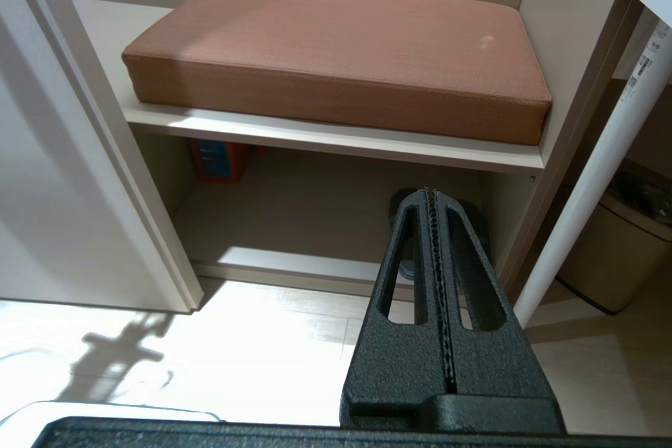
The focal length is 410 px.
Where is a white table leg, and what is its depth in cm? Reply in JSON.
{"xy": [660, 55], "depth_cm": 44.0}
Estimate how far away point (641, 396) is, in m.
0.848
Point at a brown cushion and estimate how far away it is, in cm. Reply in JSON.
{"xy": [420, 66], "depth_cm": 66.0}
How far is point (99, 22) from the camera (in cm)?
87.9
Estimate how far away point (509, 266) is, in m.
0.822
